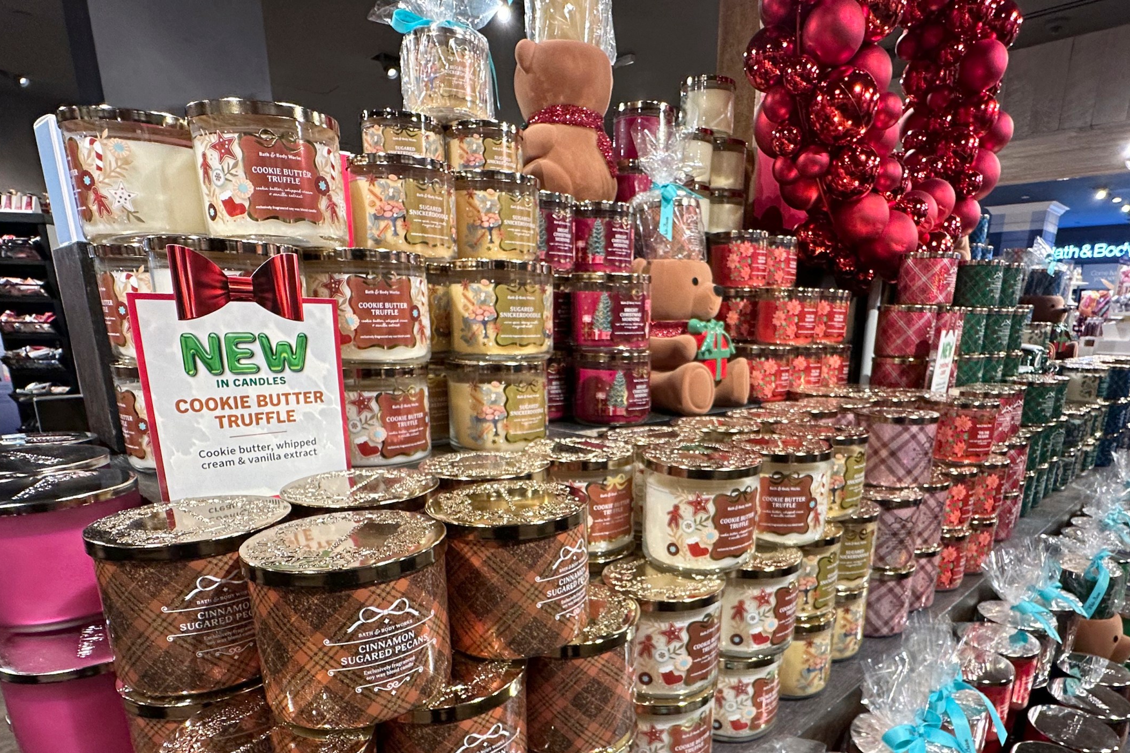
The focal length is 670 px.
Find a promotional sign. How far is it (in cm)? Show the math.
Pixel: (238, 379)
Edges: (202, 255), (271, 494)
Apparent size = √((271 - 202)² + (494 - 255)²) = 249 px
Actual size ≈ 16.6 cm
Depth = focal length · actual size / apparent size = 670 · 16.6 / 249 = 44.7 cm
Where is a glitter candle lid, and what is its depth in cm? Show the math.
Pixel: (182, 528)
Edges: (85, 542), (289, 512)
Apparent size = √((289 - 85)² + (542 - 512)²) = 206 px
Actual size ≈ 11.8 cm
Depth = focal length · actual size / apparent size = 670 · 11.8 / 206 = 38.4 cm
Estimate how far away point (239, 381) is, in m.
0.444
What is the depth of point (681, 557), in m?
0.584
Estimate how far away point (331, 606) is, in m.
0.336
